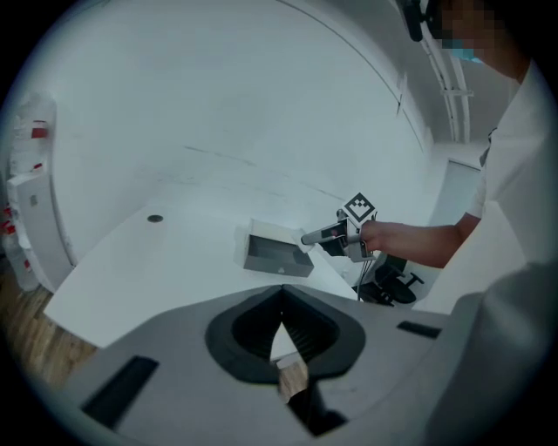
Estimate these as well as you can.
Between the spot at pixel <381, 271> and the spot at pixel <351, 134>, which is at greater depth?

spot at pixel <381, 271>

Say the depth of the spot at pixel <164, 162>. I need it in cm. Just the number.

43.6

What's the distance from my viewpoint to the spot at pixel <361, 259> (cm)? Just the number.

27.8

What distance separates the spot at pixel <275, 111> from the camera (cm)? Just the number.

50.9

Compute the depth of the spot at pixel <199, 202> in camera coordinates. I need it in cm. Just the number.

56.1

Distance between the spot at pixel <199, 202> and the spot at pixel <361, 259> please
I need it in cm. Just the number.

66.8

